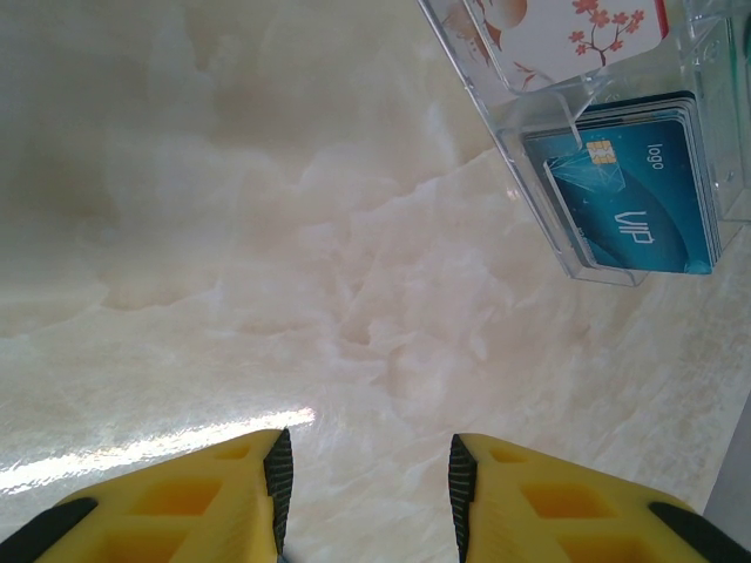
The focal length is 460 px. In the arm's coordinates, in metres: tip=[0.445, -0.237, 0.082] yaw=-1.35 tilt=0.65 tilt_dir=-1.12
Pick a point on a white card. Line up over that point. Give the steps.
White card: pixel (563, 28)
Spot straight below the gripper: (249, 344)
Gap right in the picture ≈ 0.090 m
Gap up in the picture ≈ 0.092 m
Picture right, in the arm's axes = (cos(yaw), sin(yaw)) = (cos(-1.35), sin(-1.35)) = (0.219, -0.976)
Picture up, in the arm's axes = (-sin(yaw), cos(yaw)) = (0.976, 0.219)
Move = gap right × picture right + gap up × picture up = 0.090 × (0.219, -0.976) + 0.092 × (0.976, 0.219) = (0.110, -0.068) m
Target = tip + move = (0.445, -0.237) + (0.110, -0.068) = (0.555, -0.305) m
Distance to move = √(0.110² + (-0.068)²) = 0.129 m
Lined up to begin with (within 0.02 m)? 0.129 ≥ 0.02, so no
